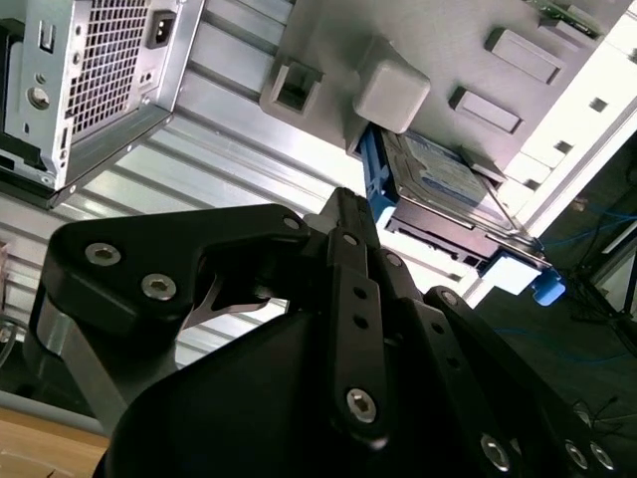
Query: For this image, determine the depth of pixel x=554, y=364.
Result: 1.57 m
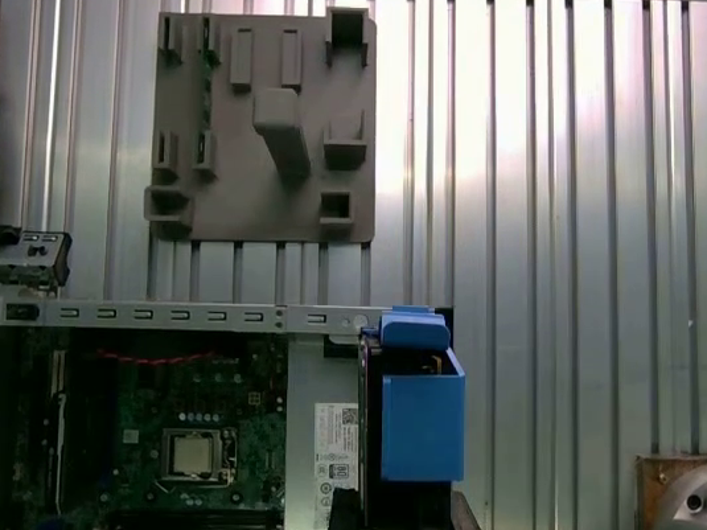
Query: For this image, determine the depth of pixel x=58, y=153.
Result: 0.50 m
